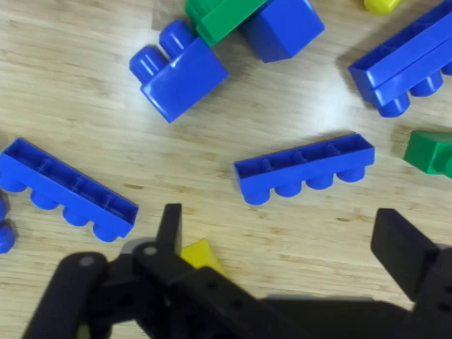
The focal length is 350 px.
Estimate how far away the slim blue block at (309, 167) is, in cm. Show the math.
Actual span ≈ 12.7 cm
Opposite edges: (239, 185), (374, 152)
Span in pixels = √((374 − 239)² + (185 − 152)²) = 139 px
Depth = focal length × actual span ÷ span in pixels = 350 × 12.7 ÷ 139 = 32.0 cm
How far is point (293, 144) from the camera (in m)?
0.349
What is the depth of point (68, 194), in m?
0.311
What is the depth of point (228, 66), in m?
0.312
